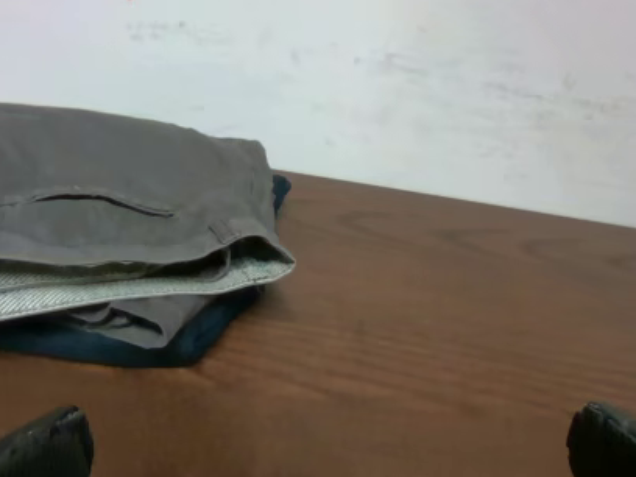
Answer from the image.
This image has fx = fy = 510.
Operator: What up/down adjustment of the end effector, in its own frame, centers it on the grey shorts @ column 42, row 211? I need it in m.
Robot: 0.043 meters down
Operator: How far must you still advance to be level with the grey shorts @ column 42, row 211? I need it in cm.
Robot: 22.1 centimeters
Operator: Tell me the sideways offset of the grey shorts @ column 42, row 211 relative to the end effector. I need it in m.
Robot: 0.180 meters left
